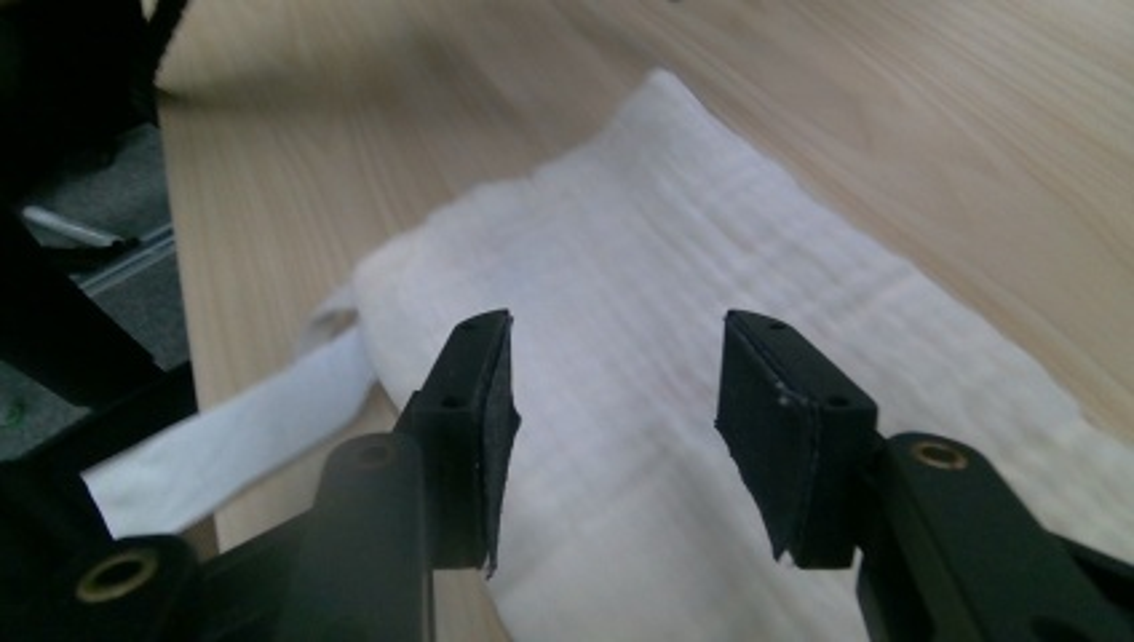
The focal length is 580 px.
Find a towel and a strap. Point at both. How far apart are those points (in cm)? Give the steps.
Towel: at (643, 226), depth ≈ 19.4 cm
Strap: at (228, 442), depth ≈ 18.2 cm
Difference in the image plane ≈ 15.0 cm
Depth difference = 19.4 − 18.2 = 1.2 cm
Total distance = √(difference in the image plane² + depth difference²) = √(15.0² + 1.2²) = 15.0 cm
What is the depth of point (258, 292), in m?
0.212
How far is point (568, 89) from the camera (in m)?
0.235
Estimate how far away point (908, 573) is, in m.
0.062
